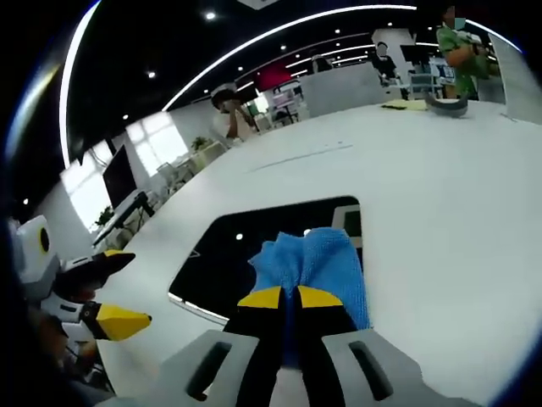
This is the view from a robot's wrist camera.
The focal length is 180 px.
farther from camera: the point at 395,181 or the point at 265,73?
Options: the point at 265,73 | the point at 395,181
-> the point at 265,73
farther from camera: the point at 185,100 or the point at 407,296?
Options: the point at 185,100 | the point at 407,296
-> the point at 185,100
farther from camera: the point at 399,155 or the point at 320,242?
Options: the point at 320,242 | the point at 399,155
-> the point at 399,155
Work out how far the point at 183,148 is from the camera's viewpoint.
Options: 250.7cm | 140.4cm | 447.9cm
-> 447.9cm
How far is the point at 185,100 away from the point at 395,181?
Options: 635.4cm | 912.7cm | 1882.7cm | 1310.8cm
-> 635.4cm
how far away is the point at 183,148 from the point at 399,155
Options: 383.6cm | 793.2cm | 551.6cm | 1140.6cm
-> 551.6cm
